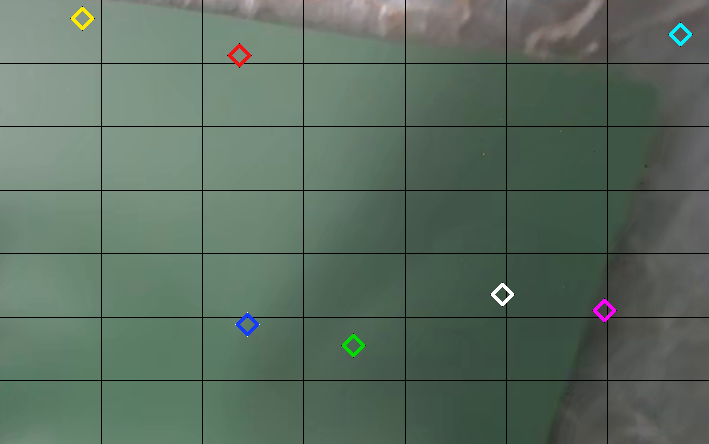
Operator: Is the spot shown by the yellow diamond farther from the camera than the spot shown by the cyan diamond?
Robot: Yes
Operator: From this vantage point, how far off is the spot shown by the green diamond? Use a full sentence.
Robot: The z-distance from the camera to the spot shown by the green diamond is 4.5 in.
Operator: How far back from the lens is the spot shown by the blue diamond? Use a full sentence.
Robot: The distance from the camera to the spot shown by the blue diamond is 5.3 in.
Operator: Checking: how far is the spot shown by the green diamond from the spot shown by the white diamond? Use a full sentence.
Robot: The distance of the spot shown by the green diamond from the spot shown by the white diamond is about 1.3 in.
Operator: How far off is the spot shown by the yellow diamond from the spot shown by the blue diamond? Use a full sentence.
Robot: The distance of the spot shown by the blue diamond from the spot shown by the yellow diamond is about 4.1 in.
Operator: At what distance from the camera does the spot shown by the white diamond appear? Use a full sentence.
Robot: The estimated depth of the spot shown by the white diamond from the camera is 3.8 in.
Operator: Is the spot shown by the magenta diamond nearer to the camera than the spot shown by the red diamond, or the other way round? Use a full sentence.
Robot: Between the spot shown by the magenta diamond and the spot shown by the red diamond, the nearer to the camera turns out to be the spot shown by the magenta diamond.
